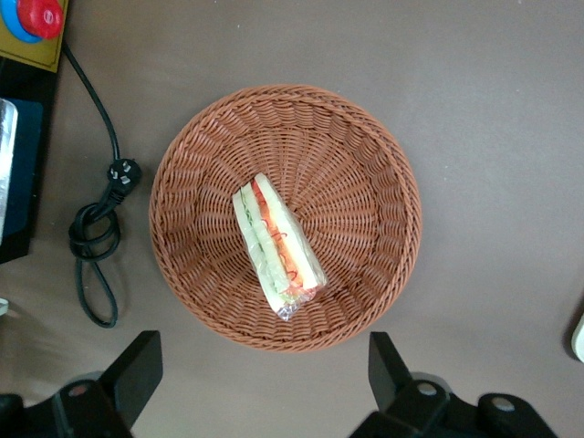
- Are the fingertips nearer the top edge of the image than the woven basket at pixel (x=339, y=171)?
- no
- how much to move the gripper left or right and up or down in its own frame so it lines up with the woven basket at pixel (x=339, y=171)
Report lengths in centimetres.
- right: 6.5cm; up: 7.1cm
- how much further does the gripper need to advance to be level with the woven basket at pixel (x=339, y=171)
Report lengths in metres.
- about 0.253m
